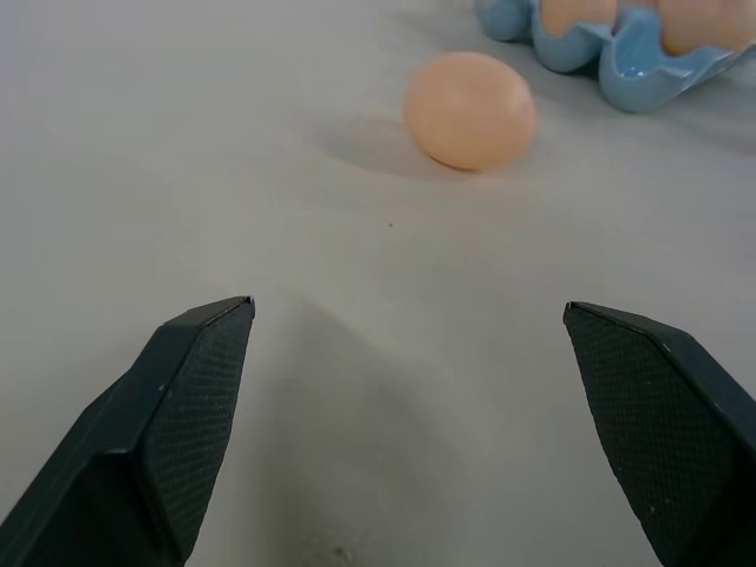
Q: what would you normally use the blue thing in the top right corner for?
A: it's normally used to hold eggs so they don't roll around or break.
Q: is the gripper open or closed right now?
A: it's open
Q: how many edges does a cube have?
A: 12 edges
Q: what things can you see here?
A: eggs, a blue holder, a pale surface and two dark gripper fingers
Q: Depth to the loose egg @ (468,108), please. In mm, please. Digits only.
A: 166
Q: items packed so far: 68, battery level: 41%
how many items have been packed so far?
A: 68 items
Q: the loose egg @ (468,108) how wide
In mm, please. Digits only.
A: 50
